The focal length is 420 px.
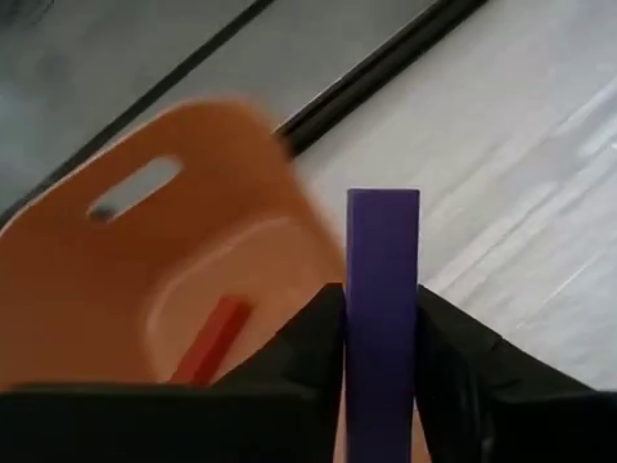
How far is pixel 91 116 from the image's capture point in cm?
171.9

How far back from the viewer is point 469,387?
0.211 feet

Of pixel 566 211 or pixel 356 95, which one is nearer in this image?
pixel 566 211

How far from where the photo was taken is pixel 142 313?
1.053ft

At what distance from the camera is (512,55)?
315mm

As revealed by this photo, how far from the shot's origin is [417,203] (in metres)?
0.082

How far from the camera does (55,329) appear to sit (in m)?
0.258

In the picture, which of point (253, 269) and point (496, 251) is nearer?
point (496, 251)

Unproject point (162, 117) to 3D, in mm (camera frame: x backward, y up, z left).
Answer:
(-228, 62, 79)

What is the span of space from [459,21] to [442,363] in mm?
346

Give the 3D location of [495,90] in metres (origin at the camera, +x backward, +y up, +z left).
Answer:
(-0.310, 0.107, -0.142)

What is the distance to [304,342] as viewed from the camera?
7.3 centimetres

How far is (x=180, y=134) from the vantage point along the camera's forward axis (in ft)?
0.783

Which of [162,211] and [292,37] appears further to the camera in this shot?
[292,37]

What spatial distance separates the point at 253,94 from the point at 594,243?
1436 mm

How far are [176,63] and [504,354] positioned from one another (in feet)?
6.036

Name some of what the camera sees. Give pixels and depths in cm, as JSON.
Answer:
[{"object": "orange tub", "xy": [64, 296], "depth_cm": 26.9}, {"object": "purple bar", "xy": [382, 309], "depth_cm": 8.5}]

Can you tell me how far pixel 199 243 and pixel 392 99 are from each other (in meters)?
0.191
